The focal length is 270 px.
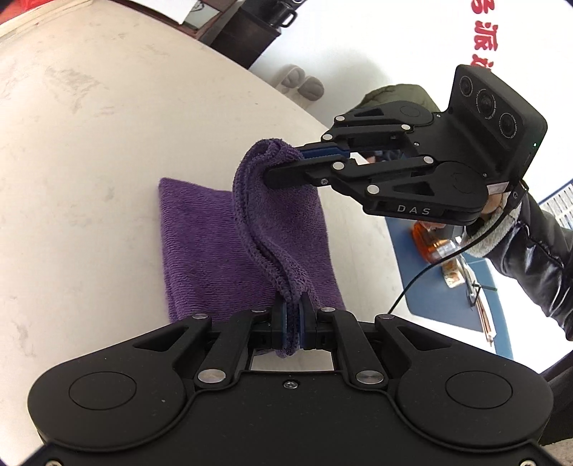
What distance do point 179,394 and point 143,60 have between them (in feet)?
1.11

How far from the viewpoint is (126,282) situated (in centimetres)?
14.0

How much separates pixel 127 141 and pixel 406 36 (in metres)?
2.13

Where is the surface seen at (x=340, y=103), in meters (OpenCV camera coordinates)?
(0.413, -1.060, 1.965)

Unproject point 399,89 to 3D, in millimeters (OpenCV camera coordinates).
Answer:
(610, -800, 1236)

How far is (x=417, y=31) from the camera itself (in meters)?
1.40

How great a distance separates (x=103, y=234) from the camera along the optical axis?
141 millimetres

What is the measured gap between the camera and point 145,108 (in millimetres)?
209

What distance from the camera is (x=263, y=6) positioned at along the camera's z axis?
1220mm

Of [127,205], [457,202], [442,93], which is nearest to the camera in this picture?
[457,202]

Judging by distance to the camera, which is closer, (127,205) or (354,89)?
(127,205)

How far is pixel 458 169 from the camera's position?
0.15m

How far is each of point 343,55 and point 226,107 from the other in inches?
71.70

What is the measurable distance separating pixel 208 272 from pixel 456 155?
0.19 meters

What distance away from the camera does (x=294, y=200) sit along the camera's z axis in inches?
6.96

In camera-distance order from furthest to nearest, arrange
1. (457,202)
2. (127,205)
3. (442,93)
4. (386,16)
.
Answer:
1. (442,93)
2. (386,16)
3. (127,205)
4. (457,202)

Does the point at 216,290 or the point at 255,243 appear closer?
the point at 255,243

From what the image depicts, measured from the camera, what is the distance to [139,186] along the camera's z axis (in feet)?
0.58

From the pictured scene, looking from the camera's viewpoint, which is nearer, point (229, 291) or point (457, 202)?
point (457, 202)

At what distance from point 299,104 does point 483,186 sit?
2.04 meters

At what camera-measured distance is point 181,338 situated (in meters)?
0.08

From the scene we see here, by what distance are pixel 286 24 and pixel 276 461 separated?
1.83m

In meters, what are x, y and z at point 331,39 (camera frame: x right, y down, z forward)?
(0.299, -1.381, 1.526)
